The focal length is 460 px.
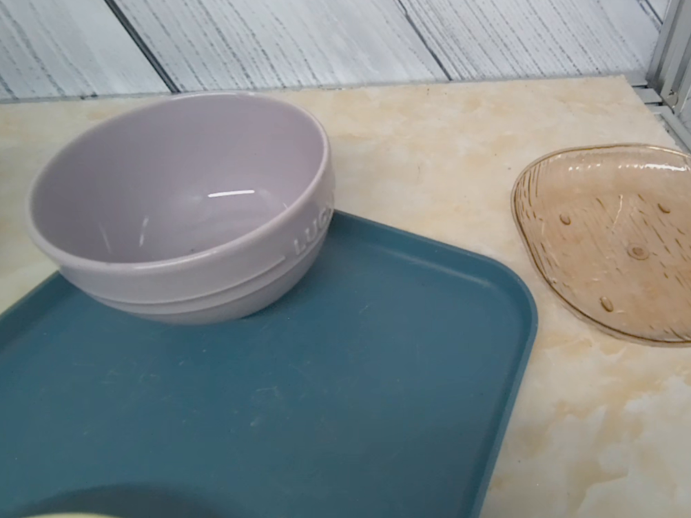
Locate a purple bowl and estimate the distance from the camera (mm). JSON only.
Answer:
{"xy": [180, 205], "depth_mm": 278}

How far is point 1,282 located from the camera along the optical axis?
0.274 metres

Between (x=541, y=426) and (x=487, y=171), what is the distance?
168 mm

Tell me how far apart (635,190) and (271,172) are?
0.219 m

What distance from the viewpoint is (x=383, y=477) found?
0.175 metres

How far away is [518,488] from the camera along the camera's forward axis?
16.5cm

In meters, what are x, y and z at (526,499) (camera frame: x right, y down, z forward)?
(0.067, 0.083, 0.162)

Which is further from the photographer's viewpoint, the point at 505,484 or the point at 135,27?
the point at 135,27

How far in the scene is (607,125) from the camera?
31.2 cm

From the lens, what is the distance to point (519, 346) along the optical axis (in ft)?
0.662

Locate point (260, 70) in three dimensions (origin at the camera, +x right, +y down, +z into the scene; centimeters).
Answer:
(-6.6, -14.9, 42.1)

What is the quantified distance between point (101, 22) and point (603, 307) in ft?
1.369

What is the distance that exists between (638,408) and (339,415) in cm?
12.7

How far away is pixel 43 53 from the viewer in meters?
0.432

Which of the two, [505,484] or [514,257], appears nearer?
[505,484]

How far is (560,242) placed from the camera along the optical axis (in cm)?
24.0

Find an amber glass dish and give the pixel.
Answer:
[659, 243]

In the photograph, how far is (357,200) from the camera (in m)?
0.290

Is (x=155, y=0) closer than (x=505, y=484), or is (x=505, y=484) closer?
(x=505, y=484)
